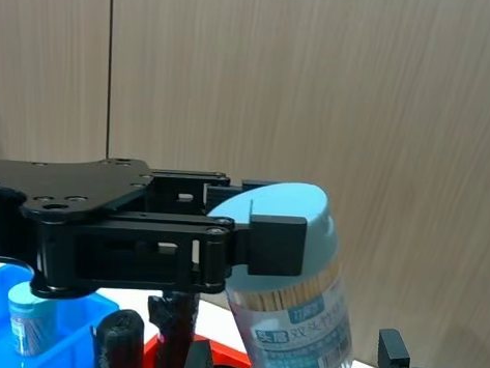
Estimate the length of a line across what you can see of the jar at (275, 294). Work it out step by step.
Physical size ~ 4.4 cm
Edge pixels: (228, 302), (340, 284)
Apparent size = sqrt((340 - 228)**2 + (302 - 284)**2) = 113 px
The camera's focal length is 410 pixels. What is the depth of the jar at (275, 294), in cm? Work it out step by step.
Depth = focal length * physical size / apparent size = 410 * 4.4 / 113 = 16.0 cm
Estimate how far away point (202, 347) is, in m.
0.15
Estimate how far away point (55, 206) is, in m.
0.12
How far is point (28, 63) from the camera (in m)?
0.65
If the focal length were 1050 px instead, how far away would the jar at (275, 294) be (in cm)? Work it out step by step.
Depth = focal length * physical size / apparent size = 1050 * 4.4 / 113 = 40.9 cm
